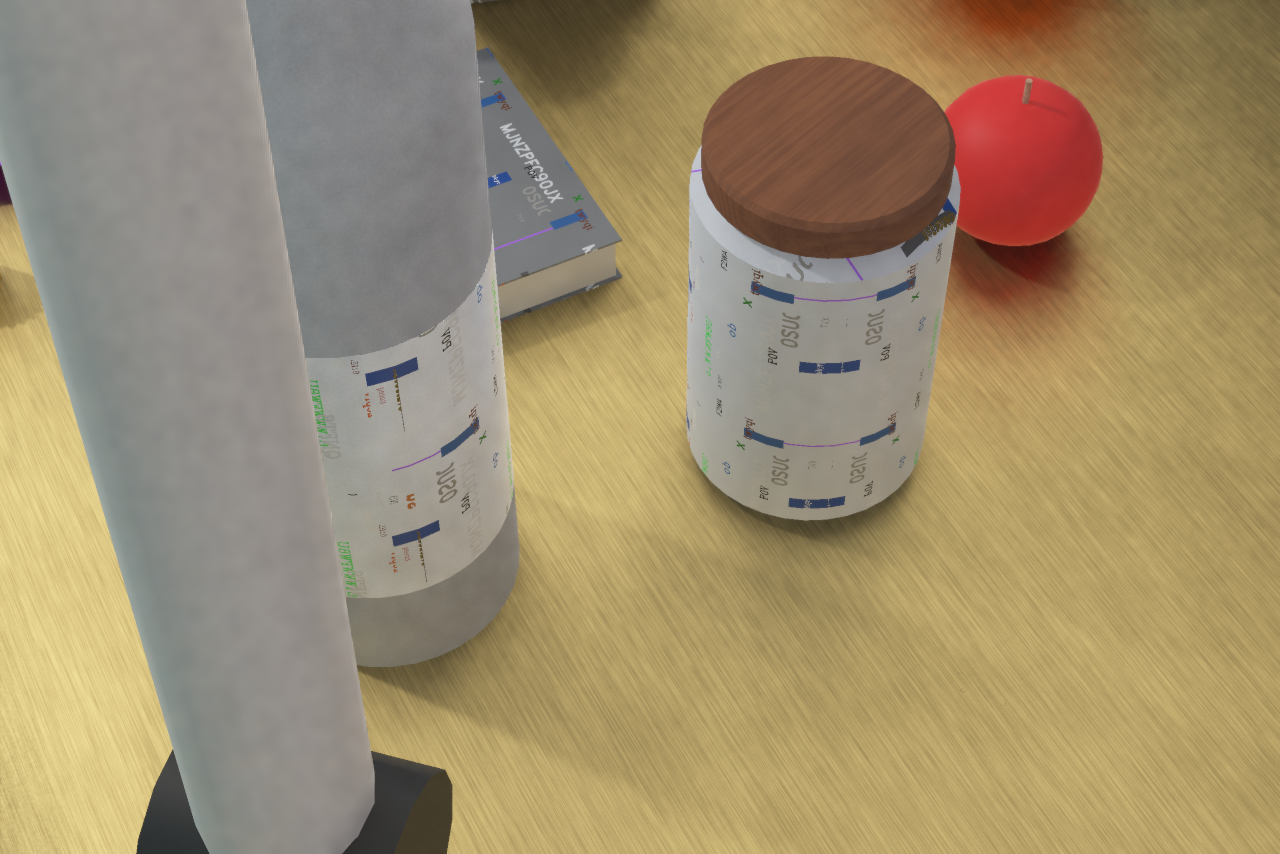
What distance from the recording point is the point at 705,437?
0.731 metres

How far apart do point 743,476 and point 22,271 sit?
29.6 cm

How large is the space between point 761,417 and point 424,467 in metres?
0.123

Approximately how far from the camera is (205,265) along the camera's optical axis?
364 mm

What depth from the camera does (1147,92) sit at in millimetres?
876

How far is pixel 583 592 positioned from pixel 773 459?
7.8 centimetres

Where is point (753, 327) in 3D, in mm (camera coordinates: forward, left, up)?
(666, -35, 31)

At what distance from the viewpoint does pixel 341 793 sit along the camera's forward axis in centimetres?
50.0

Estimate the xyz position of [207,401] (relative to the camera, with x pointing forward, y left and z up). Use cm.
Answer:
(38.7, 7.8, 0.5)

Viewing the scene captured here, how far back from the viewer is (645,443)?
0.763m

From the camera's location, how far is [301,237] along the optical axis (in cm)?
54.7

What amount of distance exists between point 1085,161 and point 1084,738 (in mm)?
222

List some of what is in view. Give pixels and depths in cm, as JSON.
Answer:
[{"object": "jar", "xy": [817, 284], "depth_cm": 64.2}]

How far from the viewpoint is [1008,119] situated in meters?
0.782

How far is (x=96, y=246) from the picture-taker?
0.356 metres

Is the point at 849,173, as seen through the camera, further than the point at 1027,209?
No

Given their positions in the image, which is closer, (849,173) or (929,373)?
(849,173)

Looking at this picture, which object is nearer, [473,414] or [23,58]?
[23,58]
